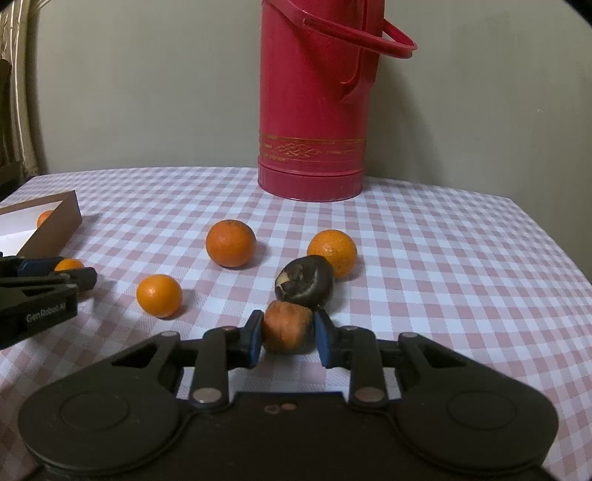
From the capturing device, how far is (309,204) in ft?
1.094

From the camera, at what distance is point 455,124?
381 mm

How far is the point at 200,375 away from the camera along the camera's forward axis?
0.212 feet

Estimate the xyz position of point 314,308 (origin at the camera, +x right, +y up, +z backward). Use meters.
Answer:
(0.016, -0.036, -0.166)

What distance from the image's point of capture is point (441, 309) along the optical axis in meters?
0.188

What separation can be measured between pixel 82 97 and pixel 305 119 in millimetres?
561

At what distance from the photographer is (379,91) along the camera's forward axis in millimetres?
380

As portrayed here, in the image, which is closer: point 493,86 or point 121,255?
point 121,255

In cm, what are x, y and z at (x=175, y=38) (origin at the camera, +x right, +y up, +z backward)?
(-20.9, 38.8, -36.3)

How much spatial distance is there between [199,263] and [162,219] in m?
0.109

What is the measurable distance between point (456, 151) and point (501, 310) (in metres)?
0.342

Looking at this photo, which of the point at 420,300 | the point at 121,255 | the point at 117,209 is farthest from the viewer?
the point at 117,209

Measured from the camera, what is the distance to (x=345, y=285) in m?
0.214

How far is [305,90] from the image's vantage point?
10.62 inches

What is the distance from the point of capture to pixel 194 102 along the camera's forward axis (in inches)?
17.05

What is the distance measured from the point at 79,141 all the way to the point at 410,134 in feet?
2.407

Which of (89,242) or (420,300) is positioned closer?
(420,300)

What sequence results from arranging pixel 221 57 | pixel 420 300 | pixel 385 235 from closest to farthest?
pixel 420 300 → pixel 385 235 → pixel 221 57

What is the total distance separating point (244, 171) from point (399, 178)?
0.271 m

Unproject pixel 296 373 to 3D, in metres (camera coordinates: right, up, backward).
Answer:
(0.004, -0.071, -0.147)

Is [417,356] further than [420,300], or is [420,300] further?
[420,300]

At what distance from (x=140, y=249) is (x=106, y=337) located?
0.362 ft

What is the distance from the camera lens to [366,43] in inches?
7.80
